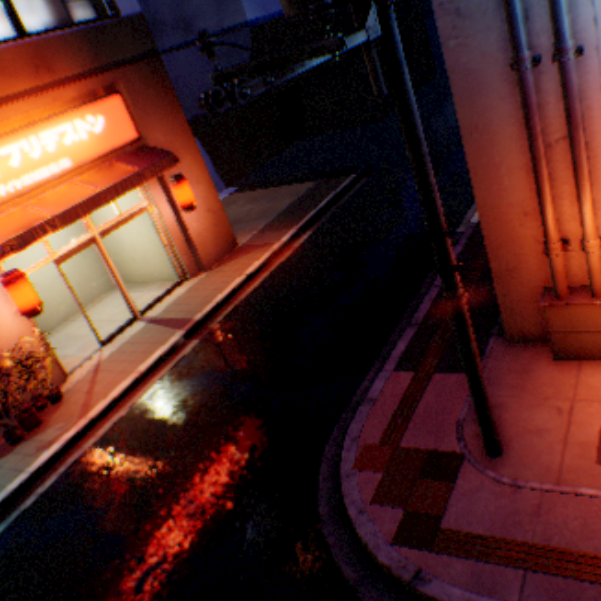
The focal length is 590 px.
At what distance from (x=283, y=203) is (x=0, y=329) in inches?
413

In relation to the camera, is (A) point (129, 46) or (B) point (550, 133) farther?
(A) point (129, 46)

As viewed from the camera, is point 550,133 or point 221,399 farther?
point 221,399

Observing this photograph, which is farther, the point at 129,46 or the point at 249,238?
the point at 249,238

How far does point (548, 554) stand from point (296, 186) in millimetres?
17553

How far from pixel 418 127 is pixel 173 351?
934 cm

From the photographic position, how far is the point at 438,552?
21.4 feet

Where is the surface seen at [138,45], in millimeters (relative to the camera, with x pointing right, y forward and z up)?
(-4041, 15089, 6502)

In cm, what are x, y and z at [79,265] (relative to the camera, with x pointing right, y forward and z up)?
(-624, 1754, 104)

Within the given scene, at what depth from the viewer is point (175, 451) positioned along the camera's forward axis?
10.3 metres

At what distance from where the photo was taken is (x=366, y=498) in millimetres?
7577

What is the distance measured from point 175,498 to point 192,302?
6805 mm

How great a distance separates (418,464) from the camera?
7.75m

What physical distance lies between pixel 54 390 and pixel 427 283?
26.7 feet

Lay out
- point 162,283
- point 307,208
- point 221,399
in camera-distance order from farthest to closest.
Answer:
point 307,208
point 162,283
point 221,399

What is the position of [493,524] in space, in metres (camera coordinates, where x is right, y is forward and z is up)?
(2.19, 6.56, -2.52)

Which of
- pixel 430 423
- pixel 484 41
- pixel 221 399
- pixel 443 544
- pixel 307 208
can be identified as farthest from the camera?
pixel 307 208

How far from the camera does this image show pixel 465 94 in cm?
753

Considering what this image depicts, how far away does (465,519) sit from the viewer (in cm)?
676

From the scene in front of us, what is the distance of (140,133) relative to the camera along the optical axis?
15189 millimetres

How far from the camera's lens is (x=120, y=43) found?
1463 centimetres

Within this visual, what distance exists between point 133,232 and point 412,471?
1185cm

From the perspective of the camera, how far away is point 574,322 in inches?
318
